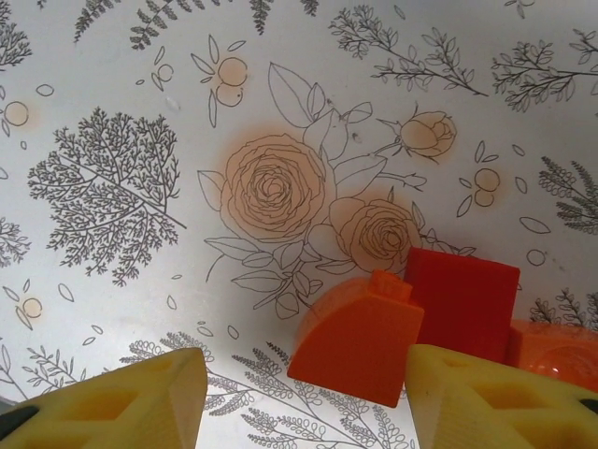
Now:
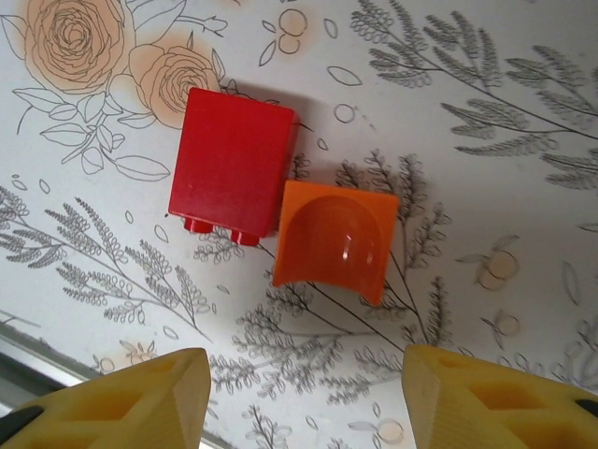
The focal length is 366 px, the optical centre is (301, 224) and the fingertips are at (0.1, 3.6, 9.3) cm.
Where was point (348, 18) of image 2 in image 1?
[537, 177]
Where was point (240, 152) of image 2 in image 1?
[473, 307]
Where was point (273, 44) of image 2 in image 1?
[469, 198]
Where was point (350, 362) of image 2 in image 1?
out of view
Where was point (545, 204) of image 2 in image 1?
out of view
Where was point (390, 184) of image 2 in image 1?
[579, 318]
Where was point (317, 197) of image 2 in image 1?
[555, 348]
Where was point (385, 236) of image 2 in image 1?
out of view
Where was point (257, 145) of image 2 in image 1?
[490, 301]
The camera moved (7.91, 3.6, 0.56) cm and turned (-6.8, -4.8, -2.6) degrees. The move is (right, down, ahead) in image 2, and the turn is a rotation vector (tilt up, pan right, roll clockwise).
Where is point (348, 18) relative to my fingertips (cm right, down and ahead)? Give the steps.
Match in image 1: (537, 177)
Lens distortion: small
Corrected for the turn = (537, 177) rotated by (6.8, 4.8, 2.6) degrees = (592, 140)
Disparity in x = 592 - 348 = 244 px
Pixels from centre = 592 - 301 = 291 px
Depth = (focal length * move right - pixels from centre * move ahead) / disparity = (366 * 7.91 - 291 * 0.56) / 244 = (2895.06 - 162.96) / 244 = 2732.1 / 244 = 11.2 cm
Right of the camera = (x - centre x) * depth / focal length = (348 - 301) * 11.2 / 366 = 1.4 cm
Down from the camera = (y - centre y) * depth / focal length = (18 - 224) * 11.2 / 366 = -6.3 cm
Offset = (right, down, depth) - fingertips = (1.4, -6.3, 11.2) - (0.1, 3.6, 9.3) = (1.3, -9.9, 1.9) cm
Would the fingertips close on that exact spot? no
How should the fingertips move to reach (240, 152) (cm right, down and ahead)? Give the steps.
Match in image 1: (473, 307)
Lens distortion: small
Corrected for the turn = (473, 307) rotated by (6.8, 4.8, 2.6) degrees = (505, 273)
Disparity in x = 505 - 240 = 265 px
Pixels from centre = 505 - 301 = 204 px
Depth = (focal length * move right - pixels from centre * move ahead) / disparity = (366 * 7.91 - 204 * 0.56) / 265 = (2895.06 - 114.24) / 265 = 2780.82 / 265 = 10.5 cm
Right of the camera = (x - centre x) * depth / focal length = (240 - 301) * 10.5 / 366 = -1.8 cm
Down from the camera = (y - centre y) * depth / focal length = (152 - 224) * 10.5 / 366 = -2.1 cm
Offset = (right, down, depth) - fingertips = (-1.8, -2.1, 10.5) - (0.1, 3.6, 9.3) = (-1.9, -5.7, 1.2) cm
Would the fingertips close on that exact spot? no
